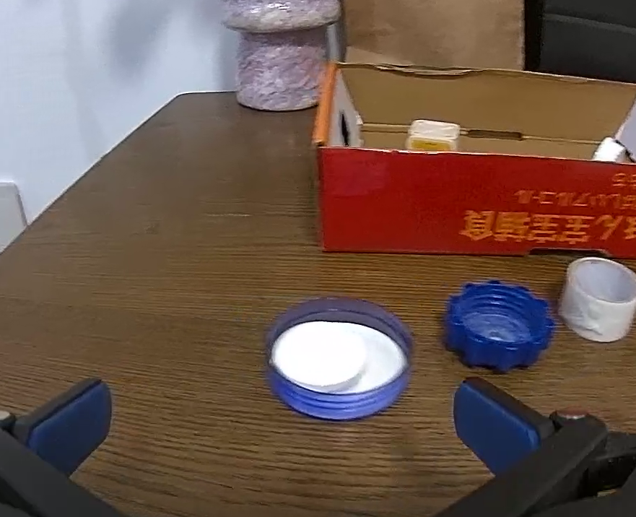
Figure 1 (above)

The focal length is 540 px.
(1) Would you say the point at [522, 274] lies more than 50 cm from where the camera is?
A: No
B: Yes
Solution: A: No
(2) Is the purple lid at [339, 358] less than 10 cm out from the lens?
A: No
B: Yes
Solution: A: No
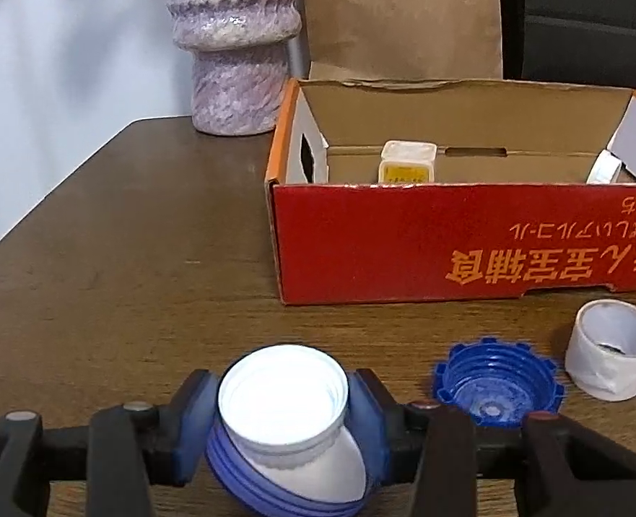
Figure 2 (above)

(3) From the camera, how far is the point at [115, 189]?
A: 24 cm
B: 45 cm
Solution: B: 45 cm
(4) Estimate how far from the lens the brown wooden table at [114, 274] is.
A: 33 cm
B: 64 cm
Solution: A: 33 cm
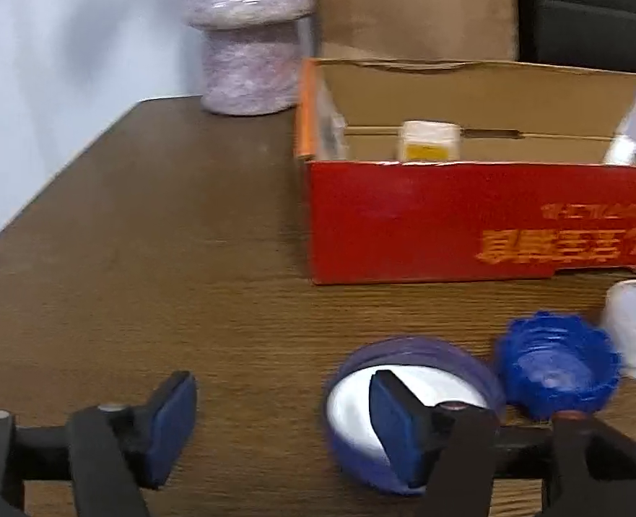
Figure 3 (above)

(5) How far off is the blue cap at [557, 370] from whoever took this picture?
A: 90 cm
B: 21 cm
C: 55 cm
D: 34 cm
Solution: B: 21 cm
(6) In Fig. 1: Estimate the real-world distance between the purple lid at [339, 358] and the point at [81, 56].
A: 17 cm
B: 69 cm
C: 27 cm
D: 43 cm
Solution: B: 69 cm
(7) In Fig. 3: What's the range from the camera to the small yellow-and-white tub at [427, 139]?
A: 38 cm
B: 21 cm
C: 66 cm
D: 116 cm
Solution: A: 38 cm
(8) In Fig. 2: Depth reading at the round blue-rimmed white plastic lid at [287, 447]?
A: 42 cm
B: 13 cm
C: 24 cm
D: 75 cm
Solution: B: 13 cm
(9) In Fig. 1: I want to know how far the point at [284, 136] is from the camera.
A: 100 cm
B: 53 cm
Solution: B: 53 cm
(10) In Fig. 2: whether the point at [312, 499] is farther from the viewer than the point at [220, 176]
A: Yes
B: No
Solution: B: No
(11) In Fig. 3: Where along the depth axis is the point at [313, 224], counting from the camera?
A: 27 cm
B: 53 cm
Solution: A: 27 cm
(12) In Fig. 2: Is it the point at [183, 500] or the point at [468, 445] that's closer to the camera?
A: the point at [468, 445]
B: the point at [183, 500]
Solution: A: the point at [468, 445]
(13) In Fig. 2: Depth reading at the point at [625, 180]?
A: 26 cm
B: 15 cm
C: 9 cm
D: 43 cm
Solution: D: 43 cm
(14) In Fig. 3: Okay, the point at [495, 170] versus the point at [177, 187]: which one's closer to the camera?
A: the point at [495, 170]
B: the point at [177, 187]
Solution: A: the point at [495, 170]
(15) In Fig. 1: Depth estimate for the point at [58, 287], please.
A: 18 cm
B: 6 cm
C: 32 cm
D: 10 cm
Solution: C: 32 cm
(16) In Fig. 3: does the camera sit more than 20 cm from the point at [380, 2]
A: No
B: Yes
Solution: B: Yes
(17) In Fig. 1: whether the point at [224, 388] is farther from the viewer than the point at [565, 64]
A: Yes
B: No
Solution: B: No
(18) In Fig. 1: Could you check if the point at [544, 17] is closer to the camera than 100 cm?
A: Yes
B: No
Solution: A: Yes
